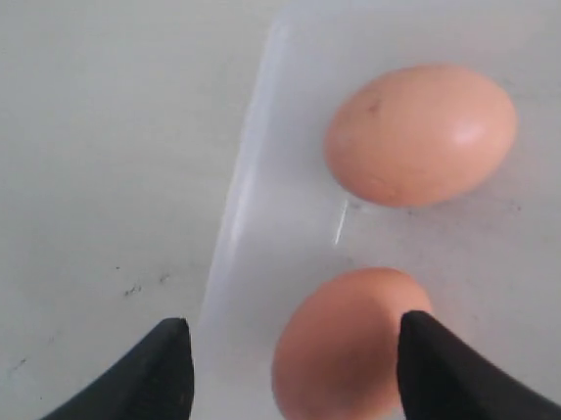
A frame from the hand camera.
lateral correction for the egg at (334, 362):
right
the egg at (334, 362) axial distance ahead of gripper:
1.4 centimeters
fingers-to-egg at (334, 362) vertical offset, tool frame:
down: 1.5 centimeters
